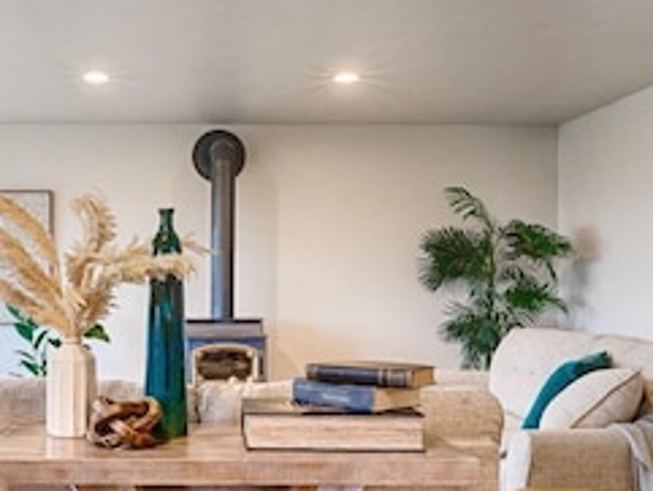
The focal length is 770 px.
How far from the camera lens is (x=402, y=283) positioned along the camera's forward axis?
5960 mm

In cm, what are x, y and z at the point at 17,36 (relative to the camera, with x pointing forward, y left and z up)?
(360, 151, 102)

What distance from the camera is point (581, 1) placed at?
3.51 meters

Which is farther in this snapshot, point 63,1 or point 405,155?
point 405,155

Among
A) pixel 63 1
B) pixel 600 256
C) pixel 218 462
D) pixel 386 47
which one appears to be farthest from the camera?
pixel 600 256

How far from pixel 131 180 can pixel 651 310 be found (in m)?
3.56

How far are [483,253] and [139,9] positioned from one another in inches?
130

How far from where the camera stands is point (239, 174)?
5.76 metres

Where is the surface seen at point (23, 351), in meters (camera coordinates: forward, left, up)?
(5.47, 2.28, -0.79)

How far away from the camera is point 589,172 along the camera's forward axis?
5766 mm

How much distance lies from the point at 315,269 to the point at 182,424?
4.32 meters

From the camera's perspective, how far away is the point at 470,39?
3.98 m

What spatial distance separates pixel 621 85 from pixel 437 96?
3.43 feet

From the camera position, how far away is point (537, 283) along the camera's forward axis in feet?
19.7

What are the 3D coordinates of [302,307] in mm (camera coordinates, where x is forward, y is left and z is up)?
(5842, 215, -475)

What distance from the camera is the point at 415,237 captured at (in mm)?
5988

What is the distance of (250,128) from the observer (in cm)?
583

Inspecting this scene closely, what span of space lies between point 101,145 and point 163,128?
0.49 meters

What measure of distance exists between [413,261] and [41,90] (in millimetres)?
2953

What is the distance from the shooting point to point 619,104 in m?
5.42

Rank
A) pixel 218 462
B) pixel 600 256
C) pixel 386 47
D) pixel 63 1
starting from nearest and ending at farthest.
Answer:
pixel 218 462 < pixel 63 1 < pixel 386 47 < pixel 600 256

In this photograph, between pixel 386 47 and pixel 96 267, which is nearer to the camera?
pixel 96 267

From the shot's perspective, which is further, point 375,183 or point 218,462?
point 375,183
